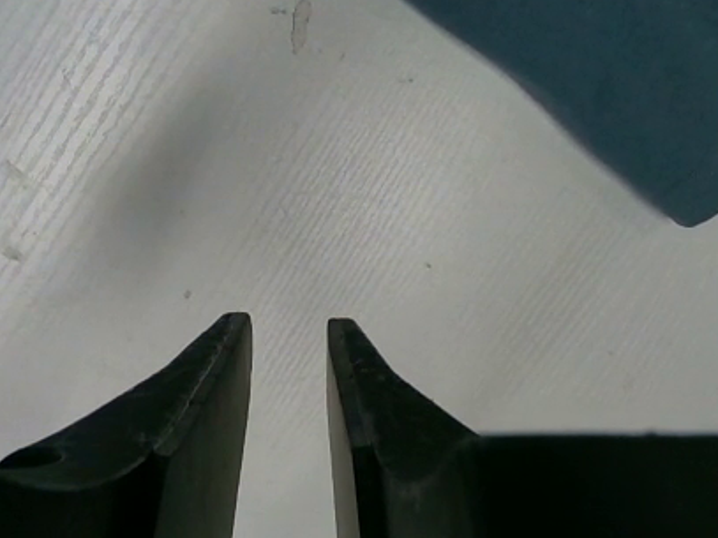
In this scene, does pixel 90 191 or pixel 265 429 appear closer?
pixel 90 191

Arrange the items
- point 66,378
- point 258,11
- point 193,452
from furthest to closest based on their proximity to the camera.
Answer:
point 66,378, point 258,11, point 193,452

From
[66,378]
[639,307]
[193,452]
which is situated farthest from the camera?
[639,307]

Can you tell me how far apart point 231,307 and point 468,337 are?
97 millimetres

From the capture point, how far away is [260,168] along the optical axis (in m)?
0.247

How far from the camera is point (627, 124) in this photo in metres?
0.273

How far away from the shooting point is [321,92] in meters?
0.244

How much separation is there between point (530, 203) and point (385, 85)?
2.95 inches

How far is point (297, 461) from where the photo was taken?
0.934ft

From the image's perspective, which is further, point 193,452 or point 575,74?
point 575,74

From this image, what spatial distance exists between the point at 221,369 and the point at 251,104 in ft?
0.482

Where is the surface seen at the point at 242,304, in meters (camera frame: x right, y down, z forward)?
(-0.044, 0.013, 0.260)

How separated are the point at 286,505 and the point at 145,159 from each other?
15.4cm

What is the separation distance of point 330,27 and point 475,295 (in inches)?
4.65

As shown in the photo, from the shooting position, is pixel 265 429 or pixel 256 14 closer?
pixel 256 14

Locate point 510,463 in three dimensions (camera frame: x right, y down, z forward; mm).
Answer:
(7, 10, 35)

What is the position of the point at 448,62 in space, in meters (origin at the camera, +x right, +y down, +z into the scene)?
(0.032, -0.075, 0.251)

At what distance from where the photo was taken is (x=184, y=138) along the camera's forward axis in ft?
0.779

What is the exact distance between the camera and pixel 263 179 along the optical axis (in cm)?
24.8

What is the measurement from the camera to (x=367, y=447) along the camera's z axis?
80 millimetres

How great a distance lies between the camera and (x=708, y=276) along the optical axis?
30.3 cm

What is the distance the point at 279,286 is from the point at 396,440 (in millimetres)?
183

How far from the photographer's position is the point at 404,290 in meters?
0.273
